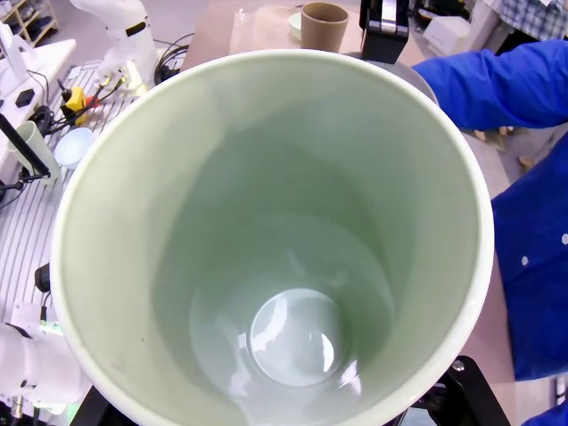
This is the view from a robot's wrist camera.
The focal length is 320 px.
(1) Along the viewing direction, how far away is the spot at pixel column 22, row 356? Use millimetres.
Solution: 313 millimetres.
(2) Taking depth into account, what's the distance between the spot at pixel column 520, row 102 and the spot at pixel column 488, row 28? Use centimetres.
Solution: 185.0 centimetres.
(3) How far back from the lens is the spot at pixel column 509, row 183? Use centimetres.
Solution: 167.8 centimetres.
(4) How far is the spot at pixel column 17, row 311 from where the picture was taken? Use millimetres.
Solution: 489 millimetres.
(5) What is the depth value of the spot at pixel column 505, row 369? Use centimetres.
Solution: 37.7 centimetres.
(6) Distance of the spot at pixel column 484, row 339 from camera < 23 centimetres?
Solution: Nope.
